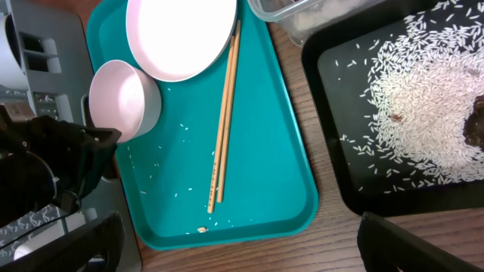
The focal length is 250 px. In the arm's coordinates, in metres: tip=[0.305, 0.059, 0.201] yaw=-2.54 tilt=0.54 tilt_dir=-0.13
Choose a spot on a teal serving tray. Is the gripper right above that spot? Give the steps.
Teal serving tray: at (268, 208)
Spot straight below the gripper: (314, 152)
Offset right in the image ≈ -0.055 m
Offset up in the image ≈ -0.074 m
Image right, in the arm's axes = (cos(yaw), sin(yaw)) = (cos(-2.54), sin(-2.54)) = (-0.824, -0.566)
Image up, in the arm's axes = (-sin(yaw), cos(yaw)) = (0.566, -0.824)
Move = offset right * image right + offset up * image up = -0.055 * (-0.824, -0.566) + (-0.074) * (0.566, -0.824) = (0.003, 0.092) m
New position = tip + move = (0.305, 0.059) + (0.003, 0.092) = (0.308, 0.151) m
Distance to move = sqrt(0.003^2 + 0.092^2) = 0.092 m
Lined up (within 0.02 m)? 0.092 >= 0.02, so no
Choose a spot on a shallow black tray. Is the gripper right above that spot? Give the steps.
Shallow black tray: at (452, 196)
Spot straight below the gripper: (314, 152)
Offset right in the image ≈ 0.127 m
Offset up in the image ≈ -0.031 m
Image right, in the arm's axes = (cos(yaw), sin(yaw)) = (cos(-2.54), sin(-2.54)) = (-0.824, -0.566)
Image up, in the arm's axes = (-sin(yaw), cos(yaw)) = (0.566, -0.824)
Move = offset right * image right + offset up * image up = 0.127 * (-0.824, -0.566) + (-0.031) * (0.566, -0.824) = (-0.122, -0.046) m
New position = tip + move = (0.305, 0.059) + (-0.122, -0.046) = (0.183, 0.013) m
Distance to move = sqrt((-0.122)^2 + (-0.046)^2) = 0.130 m
Lined up (within 0.02 m)? 0.130 >= 0.02, so no
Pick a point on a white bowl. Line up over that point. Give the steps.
White bowl: at (125, 97)
Spot straight below the gripper: (314, 152)
Offset right in the image ≈ -0.297 m
Offset up in the image ≈ 0.071 m
Image right, in the arm's axes = (cos(yaw), sin(yaw)) = (cos(-2.54), sin(-2.54)) = (-0.824, -0.566)
Image up, in the arm's axes = (-sin(yaw), cos(yaw)) = (0.566, -0.824)
Move = offset right * image right + offset up * image up = -0.297 * (-0.824, -0.566) + 0.071 * (0.566, -0.824) = (0.285, 0.110) m
New position = tip + move = (0.305, 0.059) + (0.285, 0.110) = (0.590, 0.169) m
Distance to move = sqrt(0.285^2 + 0.110^2) = 0.305 m
Lined up before the move (within 0.02 m)? 0.305 >= 0.02, so no
